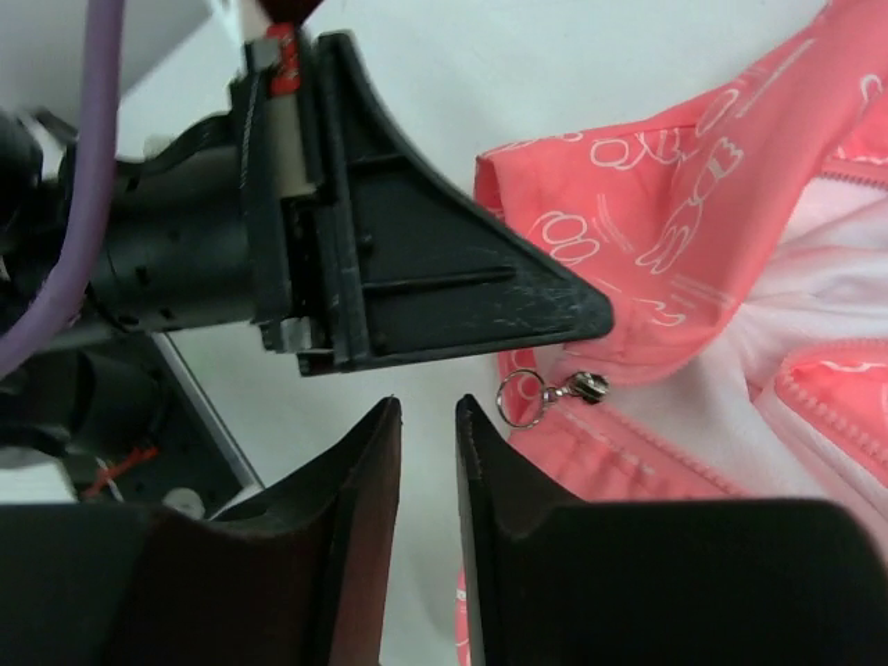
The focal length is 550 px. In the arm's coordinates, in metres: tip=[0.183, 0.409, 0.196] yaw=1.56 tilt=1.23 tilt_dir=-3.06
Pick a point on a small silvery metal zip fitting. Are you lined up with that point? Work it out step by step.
Small silvery metal zip fitting: pixel (590, 387)
Going straight down, the gripper lands at: (513, 470)
Error right in the picture ~ 0.044 m
Error up in the picture ~ 0.011 m
Picture right, in the arm's axes = (cos(yaw), sin(yaw)) = (cos(1.56), sin(1.56)) = (0.011, 1.000)
Picture up, in the arm's axes = (-sin(yaw), cos(yaw)) = (-1.000, 0.011)
Move = error right * picture right + error up * picture up = 0.044 * (0.011, 1.000) + 0.011 * (-1.000, 0.011) = (-0.011, 0.044) m
Goal = tip + move = (0.183, 0.409) + (-0.011, 0.044) = (0.172, 0.453) m
Distance to move = sqrt((-0.011)**2 + 0.044**2) = 0.045 m
Lined up (within 0.02 m)? 0.045 >= 0.02, so no
